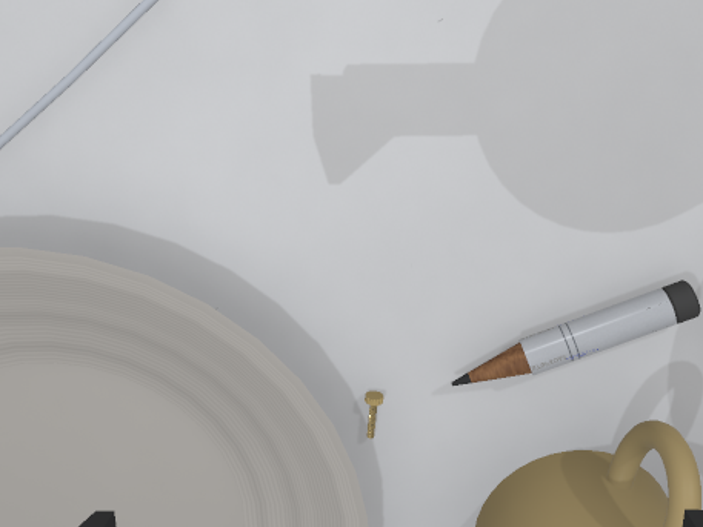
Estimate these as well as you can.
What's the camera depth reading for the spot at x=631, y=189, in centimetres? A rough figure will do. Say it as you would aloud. twenty-six centimetres
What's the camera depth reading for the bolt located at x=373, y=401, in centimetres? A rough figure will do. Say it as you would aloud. twenty-eight centimetres
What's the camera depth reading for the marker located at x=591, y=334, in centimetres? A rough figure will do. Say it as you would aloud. twenty-six centimetres
